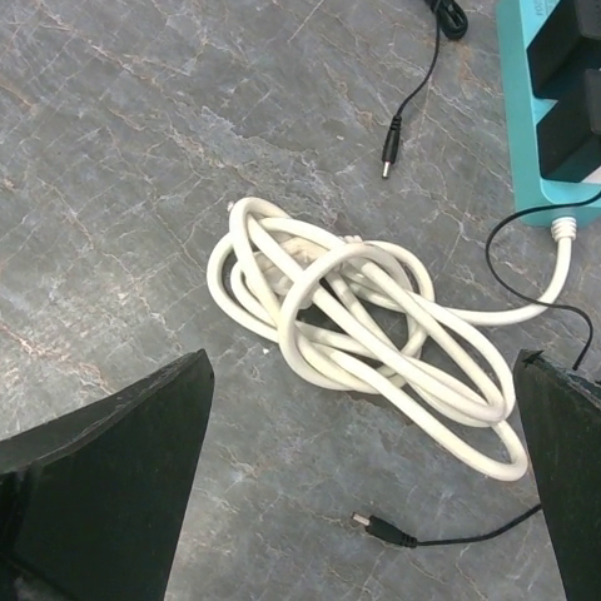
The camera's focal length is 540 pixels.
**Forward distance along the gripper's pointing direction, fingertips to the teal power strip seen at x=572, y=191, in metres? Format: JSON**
{"result_m": 0.150}

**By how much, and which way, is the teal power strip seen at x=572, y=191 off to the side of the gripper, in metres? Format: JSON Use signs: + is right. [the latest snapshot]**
{"right_m": 0.112}

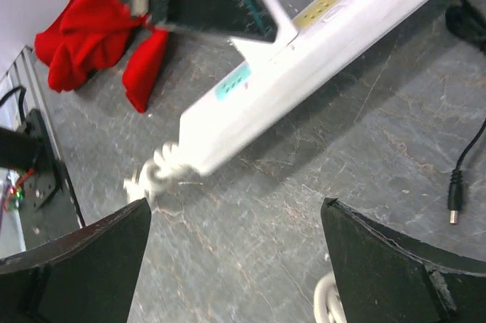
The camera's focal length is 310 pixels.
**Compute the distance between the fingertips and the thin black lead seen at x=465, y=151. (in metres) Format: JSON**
{"result_m": 0.156}

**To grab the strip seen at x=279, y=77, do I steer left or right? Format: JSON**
{"result": "right"}

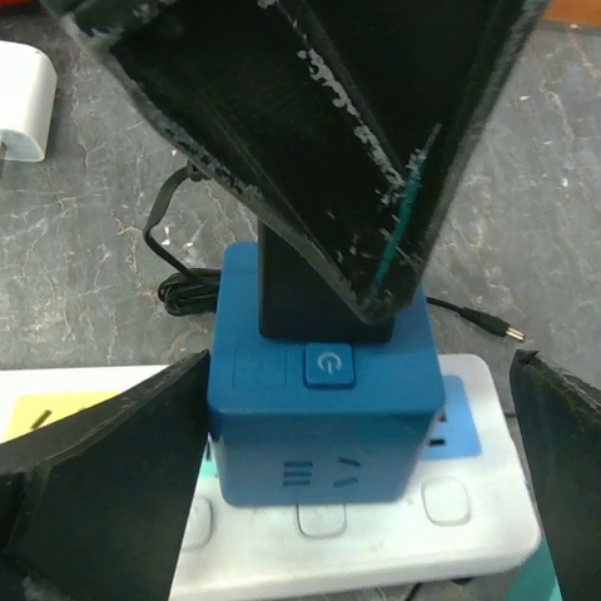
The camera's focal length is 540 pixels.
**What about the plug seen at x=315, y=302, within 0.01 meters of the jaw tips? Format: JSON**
{"result": false}

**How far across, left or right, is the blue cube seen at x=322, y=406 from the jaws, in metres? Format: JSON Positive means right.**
{"right_m": -0.009}

